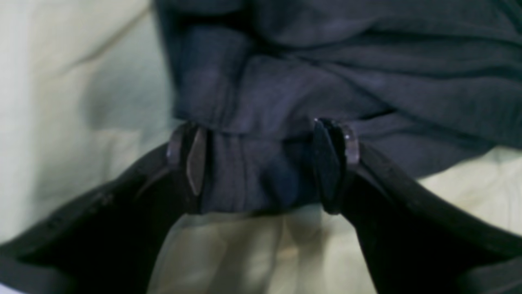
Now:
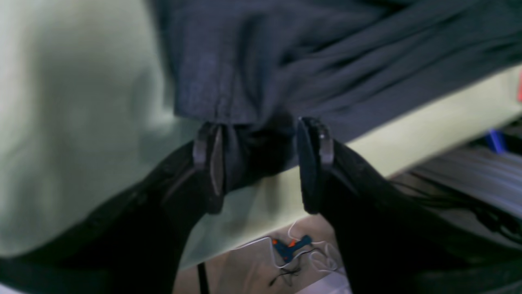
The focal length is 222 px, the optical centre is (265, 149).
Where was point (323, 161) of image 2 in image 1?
on the gripper
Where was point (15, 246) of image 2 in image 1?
out of view
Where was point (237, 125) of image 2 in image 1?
moved
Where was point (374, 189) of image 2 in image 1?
on the gripper
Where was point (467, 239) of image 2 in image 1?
on the gripper
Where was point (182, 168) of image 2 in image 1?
on the gripper
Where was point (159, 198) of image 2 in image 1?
on the gripper
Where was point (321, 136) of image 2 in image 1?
on the gripper
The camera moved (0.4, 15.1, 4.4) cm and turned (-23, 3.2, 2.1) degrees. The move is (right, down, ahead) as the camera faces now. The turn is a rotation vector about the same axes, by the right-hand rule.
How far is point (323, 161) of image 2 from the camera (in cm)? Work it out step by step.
In image 1: it moves with the camera, so can't triangulate
Estimated depth ≈ 7.9 cm
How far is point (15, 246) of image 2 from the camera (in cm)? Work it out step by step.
In image 1: out of view, so can't triangulate
Estimated depth ≈ 10.6 cm
